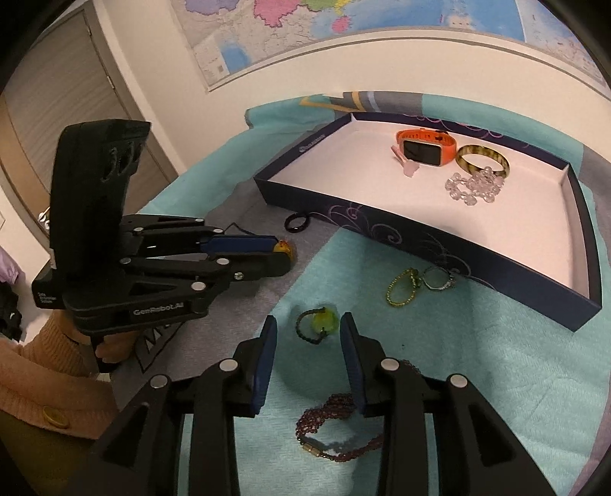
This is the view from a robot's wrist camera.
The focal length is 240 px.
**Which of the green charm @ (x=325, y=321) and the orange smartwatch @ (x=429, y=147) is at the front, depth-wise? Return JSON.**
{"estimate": "green charm"}

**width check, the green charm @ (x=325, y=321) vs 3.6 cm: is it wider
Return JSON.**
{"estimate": false}

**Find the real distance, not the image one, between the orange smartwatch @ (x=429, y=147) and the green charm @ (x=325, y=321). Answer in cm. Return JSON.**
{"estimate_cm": 19}

